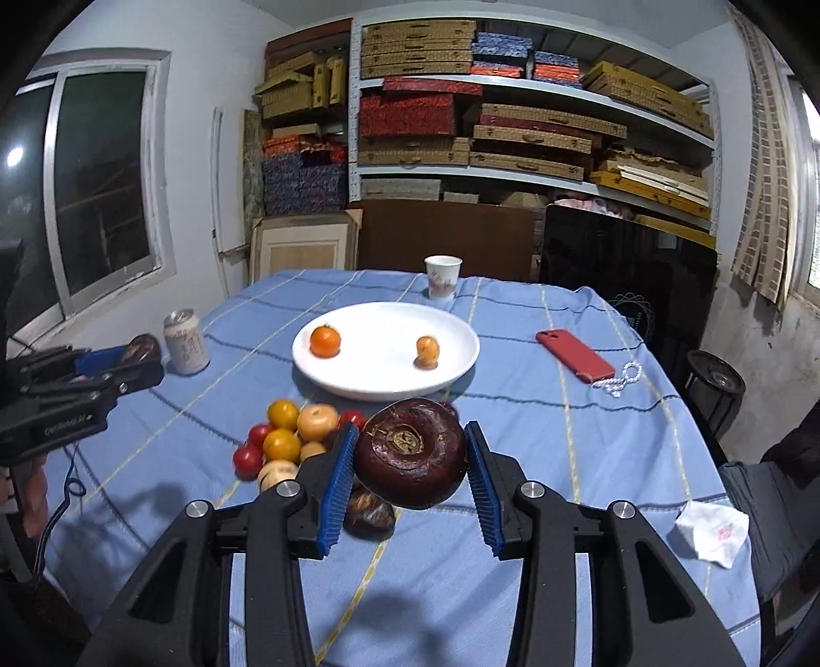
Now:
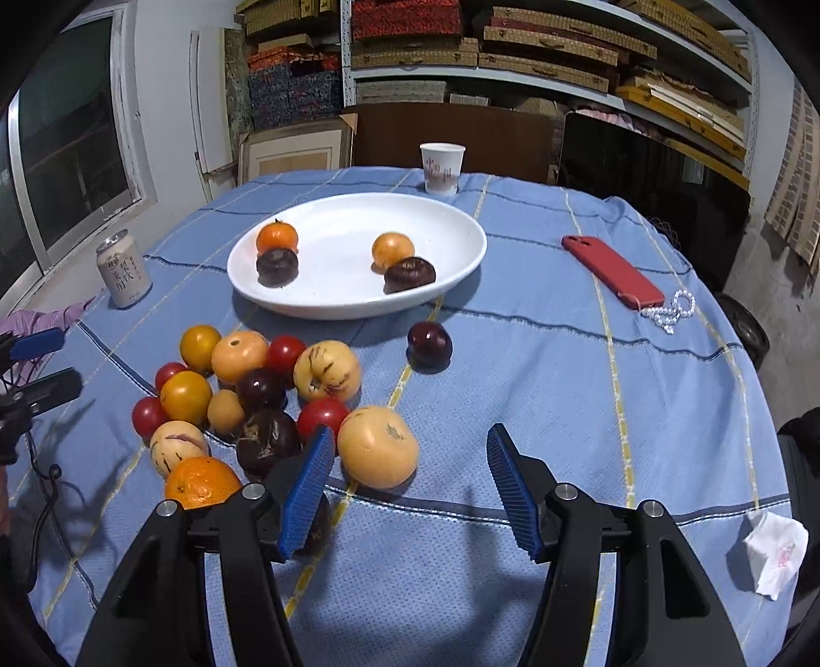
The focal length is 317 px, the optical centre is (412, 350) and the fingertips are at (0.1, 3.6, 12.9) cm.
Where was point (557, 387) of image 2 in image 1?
[527, 439]
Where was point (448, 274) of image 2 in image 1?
[453, 370]
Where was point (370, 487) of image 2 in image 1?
[408, 503]
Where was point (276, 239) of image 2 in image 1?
[326, 340]
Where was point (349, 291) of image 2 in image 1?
[384, 380]
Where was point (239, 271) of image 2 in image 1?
[302, 362]
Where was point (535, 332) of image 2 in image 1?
[513, 406]
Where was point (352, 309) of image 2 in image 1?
[391, 394]
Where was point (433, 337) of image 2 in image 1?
[446, 411]
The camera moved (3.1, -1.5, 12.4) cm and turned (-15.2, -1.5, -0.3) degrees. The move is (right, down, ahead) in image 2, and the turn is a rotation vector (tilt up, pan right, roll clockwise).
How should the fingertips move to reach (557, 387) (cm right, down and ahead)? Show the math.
Same point in image 1: (527, 439)
Lens distortion: too large to triangulate
Estimated depth ≈ 20.2 cm
Right of the camera ≈ 10.1 cm
Down from the camera ≈ 2.6 cm
Offset = (right, down, depth) - fingertips = (10.1, 2.6, 20.2) - (0.1, 3.6, 12.9) = (10.0, -1.0, 7.3) cm
Would the fingertips close on that exact spot? no
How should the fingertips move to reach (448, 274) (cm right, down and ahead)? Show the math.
Same point in image 1: (453, 370)
Lens distortion: too large to triangulate
Estimated depth ≈ 27.5 cm
Right of the camera ≈ 3.3 cm
Down from the camera ≈ -6.8 cm
Offset = (right, down, depth) - fingertips = (3.3, -6.8, 27.5) - (0.1, 3.6, 12.9) = (3.2, -10.4, 14.6) cm
Would the fingertips close on that exact spot? no
